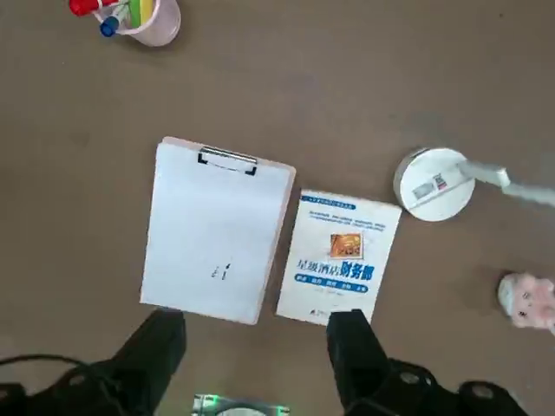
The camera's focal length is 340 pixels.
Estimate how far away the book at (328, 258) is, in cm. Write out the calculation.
True size ≈ 16.8 cm
Opposite edges: (290, 250), (384, 270)
Size in the image = sqrt((384 - 290)^2 + (270 - 250)^2) = 96 px
Depth = focal length * true size / size in the image = 340 * 16.8 / 96 = 59.5 cm
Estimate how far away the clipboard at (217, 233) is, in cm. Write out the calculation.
True size ≈ 22.1 cm
Opposite edges: (150, 218), (275, 247)
Size in the image = sqrt((275 - 150)^2 + (247 - 218)^2) = 128 px
Depth = focal length * true size / size in the image = 340 * 22.1 / 128 = 58.7 cm
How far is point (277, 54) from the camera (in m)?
0.51
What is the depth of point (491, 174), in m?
0.44
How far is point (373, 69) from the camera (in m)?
0.51
